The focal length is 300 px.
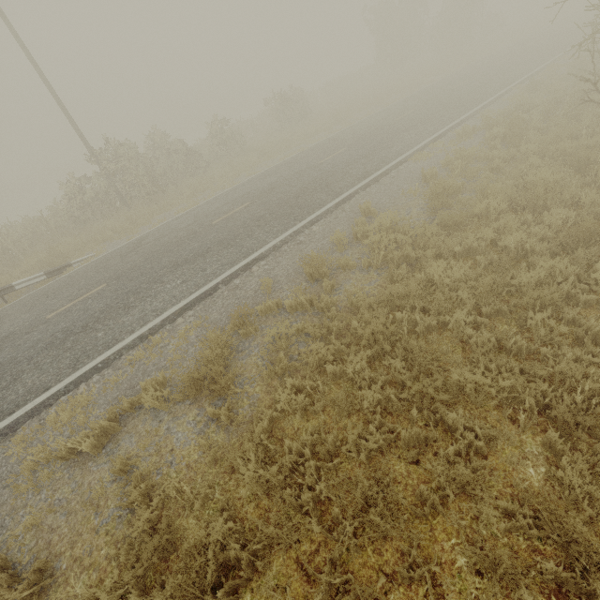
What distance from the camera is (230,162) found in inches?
715

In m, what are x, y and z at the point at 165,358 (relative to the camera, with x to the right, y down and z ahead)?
(-2.81, 1.23, 6.28)

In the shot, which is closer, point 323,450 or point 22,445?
point 323,450

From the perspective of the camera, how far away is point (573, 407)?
340 cm

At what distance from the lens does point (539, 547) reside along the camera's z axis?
286cm

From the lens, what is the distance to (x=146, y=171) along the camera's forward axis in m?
16.4

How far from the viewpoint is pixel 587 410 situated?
3.53 meters

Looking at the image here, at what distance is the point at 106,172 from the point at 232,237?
11.7 m

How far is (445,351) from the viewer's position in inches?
184

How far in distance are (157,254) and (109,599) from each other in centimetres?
896

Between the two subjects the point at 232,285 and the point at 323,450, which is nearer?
the point at 323,450

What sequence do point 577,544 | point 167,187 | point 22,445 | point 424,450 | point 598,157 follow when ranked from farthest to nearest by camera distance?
1. point 167,187
2. point 598,157
3. point 22,445
4. point 424,450
5. point 577,544

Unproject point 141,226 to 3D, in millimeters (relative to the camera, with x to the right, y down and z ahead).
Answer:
(-7709, -3570, 14555)

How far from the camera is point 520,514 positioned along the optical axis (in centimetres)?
299

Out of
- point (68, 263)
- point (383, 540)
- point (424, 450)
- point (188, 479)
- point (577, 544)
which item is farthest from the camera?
point (68, 263)

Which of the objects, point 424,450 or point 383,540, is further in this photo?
point 424,450

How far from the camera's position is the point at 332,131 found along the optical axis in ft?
63.1

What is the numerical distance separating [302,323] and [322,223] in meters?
4.62

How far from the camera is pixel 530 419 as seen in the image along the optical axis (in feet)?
12.2

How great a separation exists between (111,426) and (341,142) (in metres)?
15.4

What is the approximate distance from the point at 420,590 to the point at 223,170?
19.1 m

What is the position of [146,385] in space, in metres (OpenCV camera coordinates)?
(-2.69, 1.50, 5.26)
